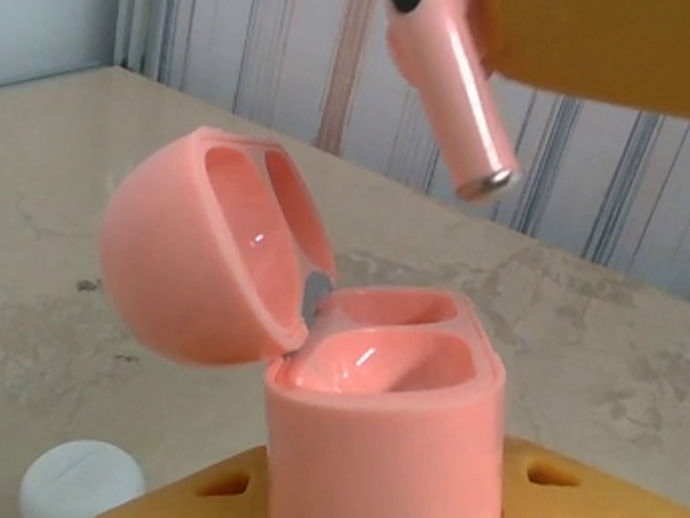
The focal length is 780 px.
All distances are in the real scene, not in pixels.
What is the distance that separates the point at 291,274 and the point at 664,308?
0.615m

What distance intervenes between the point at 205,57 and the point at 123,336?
48.9 centimetres

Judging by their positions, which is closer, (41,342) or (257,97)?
(41,342)

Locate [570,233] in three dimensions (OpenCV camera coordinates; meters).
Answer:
(0.218, -0.025, 0.748)

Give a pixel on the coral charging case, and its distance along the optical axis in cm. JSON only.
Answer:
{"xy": [382, 462], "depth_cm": 6.0}

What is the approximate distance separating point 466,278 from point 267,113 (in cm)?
35.2

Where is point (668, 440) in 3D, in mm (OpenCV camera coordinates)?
(200, 111, 482)

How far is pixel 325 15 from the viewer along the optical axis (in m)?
0.781

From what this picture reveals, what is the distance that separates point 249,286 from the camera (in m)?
0.062

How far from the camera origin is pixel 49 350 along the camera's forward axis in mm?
430

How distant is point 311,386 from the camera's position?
67 millimetres

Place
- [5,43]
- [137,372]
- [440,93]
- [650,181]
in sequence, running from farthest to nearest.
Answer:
1. [5,43]
2. [650,181]
3. [137,372]
4. [440,93]

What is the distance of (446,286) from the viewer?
0.584 meters

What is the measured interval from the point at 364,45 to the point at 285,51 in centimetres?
9.1

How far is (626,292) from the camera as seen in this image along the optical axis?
2.098 ft

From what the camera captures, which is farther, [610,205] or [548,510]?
[610,205]

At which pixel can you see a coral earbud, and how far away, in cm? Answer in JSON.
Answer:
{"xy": [446, 33], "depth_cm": 6.6}

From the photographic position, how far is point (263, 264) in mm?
78

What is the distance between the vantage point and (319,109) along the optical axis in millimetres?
823
